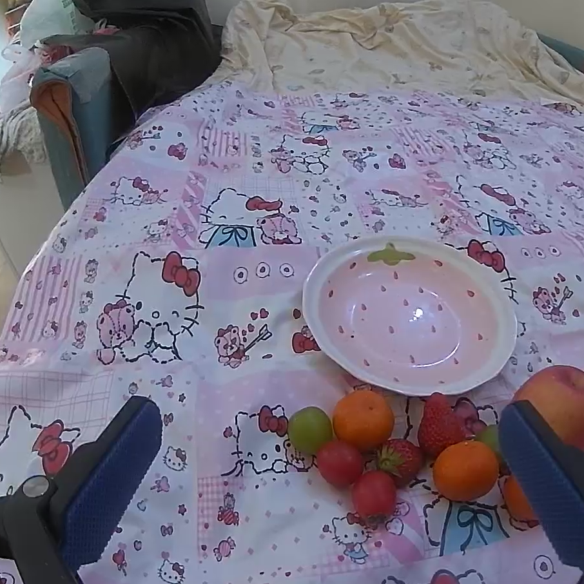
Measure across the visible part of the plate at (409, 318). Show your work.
Actual size ≈ 19.8 cm
Edges: (305, 281), (514, 349)
Apparent size = √((514 − 305)² + (349 − 281)²) = 220 px
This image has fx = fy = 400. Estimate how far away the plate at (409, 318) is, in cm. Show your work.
Distance from the camera = focal length × actual size / apparent size = 400 × 19.8 / 220 = 36.0 cm
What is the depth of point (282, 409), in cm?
28.0
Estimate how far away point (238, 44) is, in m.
1.11
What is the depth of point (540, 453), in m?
0.08
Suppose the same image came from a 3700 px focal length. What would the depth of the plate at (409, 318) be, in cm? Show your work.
Distance from the camera = focal length × actual size / apparent size = 3700 × 19.8 / 220 = 333.0 cm
